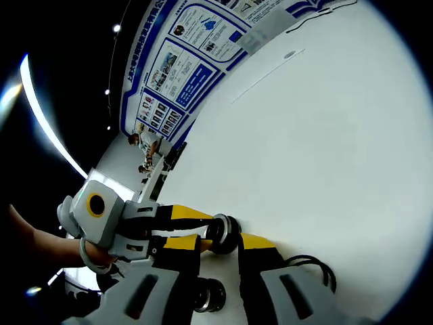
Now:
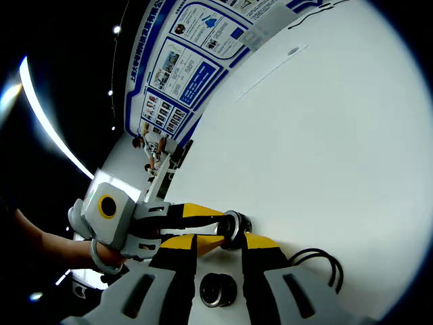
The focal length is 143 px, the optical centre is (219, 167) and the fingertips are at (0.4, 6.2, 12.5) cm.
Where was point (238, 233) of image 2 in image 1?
[227, 236]
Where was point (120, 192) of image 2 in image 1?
[109, 191]
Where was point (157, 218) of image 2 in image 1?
[146, 218]
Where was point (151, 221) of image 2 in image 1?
[139, 222]
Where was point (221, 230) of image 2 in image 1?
[210, 234]
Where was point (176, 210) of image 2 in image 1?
[165, 212]
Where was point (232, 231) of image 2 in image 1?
[221, 234]
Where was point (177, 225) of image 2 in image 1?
[165, 227]
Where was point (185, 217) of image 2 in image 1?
[173, 218]
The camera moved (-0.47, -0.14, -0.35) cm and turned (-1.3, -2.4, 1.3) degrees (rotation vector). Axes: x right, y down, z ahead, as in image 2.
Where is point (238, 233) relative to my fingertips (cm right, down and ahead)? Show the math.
In image 1: (227, 236)
Lens distortion: small
Corrected for the turn = (227, 236) rotated by (1.3, 2.4, -1.3) degrees = (234, 232)
Shift in x = 234 - 238 = -4 px, too small to triangulate
Depth ≈ 12.7 cm
Right of the camera ≈ 1.8 cm
Down from the camera ≈ 6.4 cm
From the fingertips = (right, down, depth) - fingertips = (1.8, 6.4, 12.7) - (0.4, 6.2, 12.5) = (1.4, 0.2, 0.2) cm
Is that point where the fingertips would close? yes
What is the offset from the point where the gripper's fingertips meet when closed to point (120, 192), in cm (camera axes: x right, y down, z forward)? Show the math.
In image 1: (109, 191)
Lens distortion: too large to triangulate
Depth ≈ 13.5 cm
Right of the camera ≈ -11.4 cm
Down from the camera ≈ 3.0 cm
From the fingertips = (right, down, depth) - fingertips = (-11.4, 3.0, 13.5) - (0.4, 6.2, 12.5) = (-11.8, -3.2, 1.0) cm
Is that point where the fingertips would close? no
